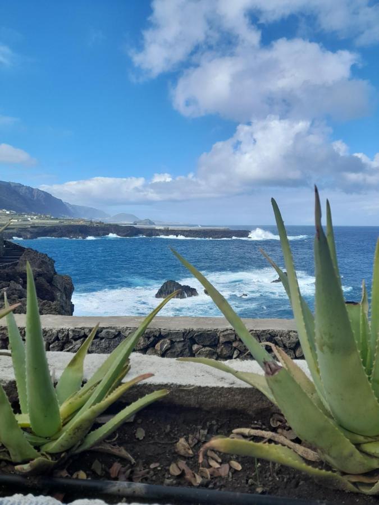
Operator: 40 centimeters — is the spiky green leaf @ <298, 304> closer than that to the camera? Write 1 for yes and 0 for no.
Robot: 0
